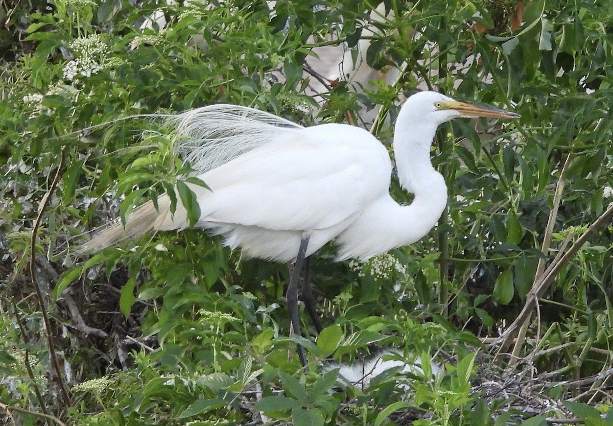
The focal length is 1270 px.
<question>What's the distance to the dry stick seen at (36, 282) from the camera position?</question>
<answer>The depth is 210.2 centimetres.</answer>
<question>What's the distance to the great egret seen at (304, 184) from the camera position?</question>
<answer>The depth is 213.1 centimetres.</answer>
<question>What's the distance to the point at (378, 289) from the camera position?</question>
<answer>The depth is 210.8 centimetres.</answer>
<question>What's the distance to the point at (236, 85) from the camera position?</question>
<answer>The depth is 198.9 centimetres.</answer>
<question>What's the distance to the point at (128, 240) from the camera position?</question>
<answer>The depth is 209.6 centimetres.</answer>
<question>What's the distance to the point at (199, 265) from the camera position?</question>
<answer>The depth is 202.2 centimetres.</answer>
